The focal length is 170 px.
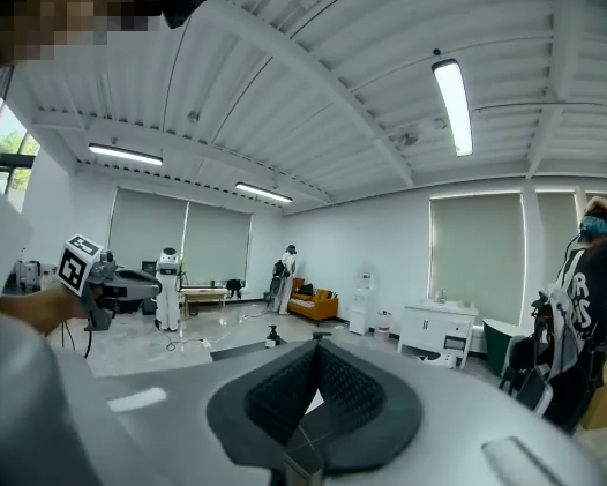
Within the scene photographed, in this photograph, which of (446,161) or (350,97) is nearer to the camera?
(350,97)

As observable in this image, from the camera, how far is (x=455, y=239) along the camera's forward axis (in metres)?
2.337

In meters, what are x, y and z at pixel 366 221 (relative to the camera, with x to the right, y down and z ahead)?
(1.361, -0.489, 3.640)

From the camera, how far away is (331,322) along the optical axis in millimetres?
3725

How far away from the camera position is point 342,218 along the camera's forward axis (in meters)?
4.137

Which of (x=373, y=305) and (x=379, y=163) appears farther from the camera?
(x=373, y=305)

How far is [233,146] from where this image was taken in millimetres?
2468

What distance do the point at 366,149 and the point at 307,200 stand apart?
268.8 cm

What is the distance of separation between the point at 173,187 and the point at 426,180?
534.3 cm

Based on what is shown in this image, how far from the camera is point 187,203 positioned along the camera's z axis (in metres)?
4.143

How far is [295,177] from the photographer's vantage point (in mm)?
3446

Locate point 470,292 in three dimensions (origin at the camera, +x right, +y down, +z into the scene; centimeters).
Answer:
(266.5, 76.2, 203.2)

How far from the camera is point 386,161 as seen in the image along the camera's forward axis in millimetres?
2480

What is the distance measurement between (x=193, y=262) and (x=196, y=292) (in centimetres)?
93.9

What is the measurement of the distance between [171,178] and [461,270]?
6.184 meters

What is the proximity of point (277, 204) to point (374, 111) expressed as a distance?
4.206 meters

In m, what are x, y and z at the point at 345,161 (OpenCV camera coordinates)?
(0.671, -1.351, 2.682)

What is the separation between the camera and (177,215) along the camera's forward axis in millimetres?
3974

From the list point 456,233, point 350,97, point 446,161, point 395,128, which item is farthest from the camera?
point 456,233

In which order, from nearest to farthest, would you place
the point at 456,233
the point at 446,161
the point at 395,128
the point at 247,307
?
the point at 395,128, the point at 446,161, the point at 456,233, the point at 247,307

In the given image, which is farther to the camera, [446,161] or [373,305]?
[373,305]

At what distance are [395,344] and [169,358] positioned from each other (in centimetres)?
346.8

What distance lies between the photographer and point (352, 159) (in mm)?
2627
